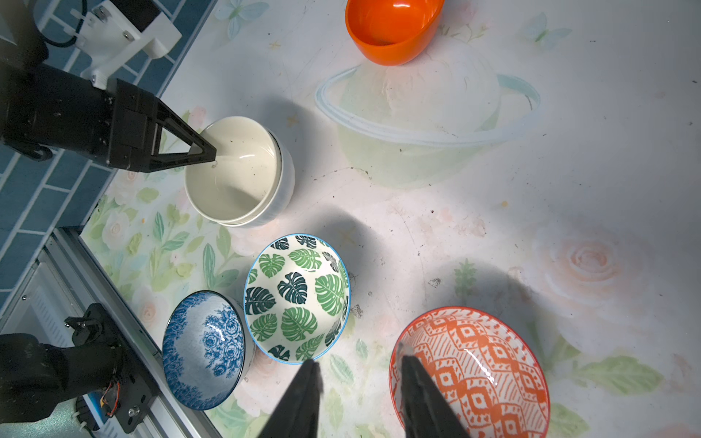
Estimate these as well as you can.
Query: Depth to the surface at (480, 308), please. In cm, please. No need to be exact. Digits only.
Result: 25
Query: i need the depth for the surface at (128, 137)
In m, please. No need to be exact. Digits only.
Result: 0.20
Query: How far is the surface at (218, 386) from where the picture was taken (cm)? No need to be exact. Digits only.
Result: 29
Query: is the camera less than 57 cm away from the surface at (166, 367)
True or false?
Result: True.
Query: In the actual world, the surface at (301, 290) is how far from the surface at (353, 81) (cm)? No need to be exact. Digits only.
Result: 27
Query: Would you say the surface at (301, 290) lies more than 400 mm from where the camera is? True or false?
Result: False.
